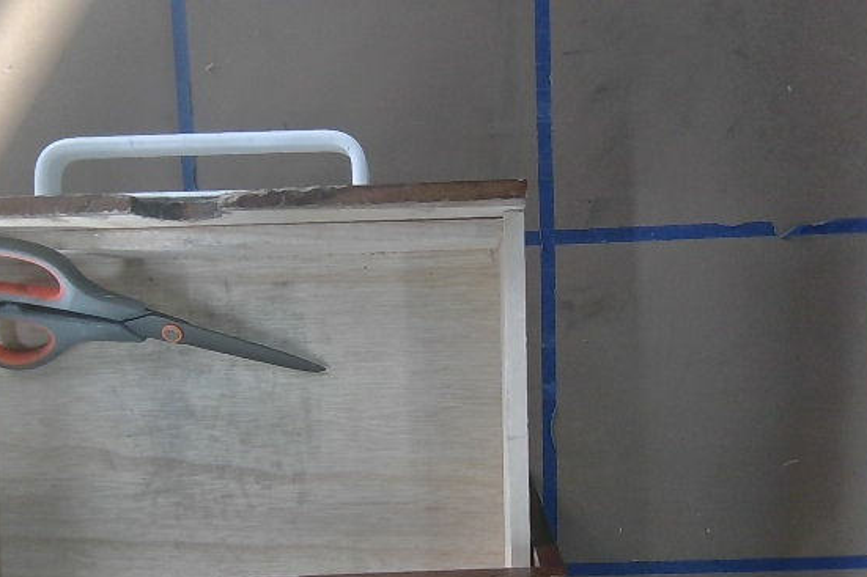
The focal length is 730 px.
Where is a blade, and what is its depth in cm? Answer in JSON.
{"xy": [156, 326], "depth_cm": 37.7}
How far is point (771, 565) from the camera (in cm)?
52.2
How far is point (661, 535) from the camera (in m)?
0.521
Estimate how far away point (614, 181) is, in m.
0.489
